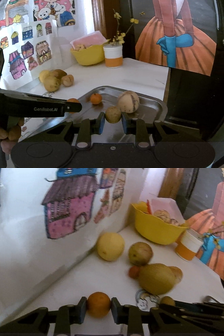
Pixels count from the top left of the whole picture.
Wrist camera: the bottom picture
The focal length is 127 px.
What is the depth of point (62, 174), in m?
0.086
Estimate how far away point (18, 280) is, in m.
0.103
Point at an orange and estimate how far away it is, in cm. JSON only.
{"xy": [98, 306], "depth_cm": 13.9}
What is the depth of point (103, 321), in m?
0.156
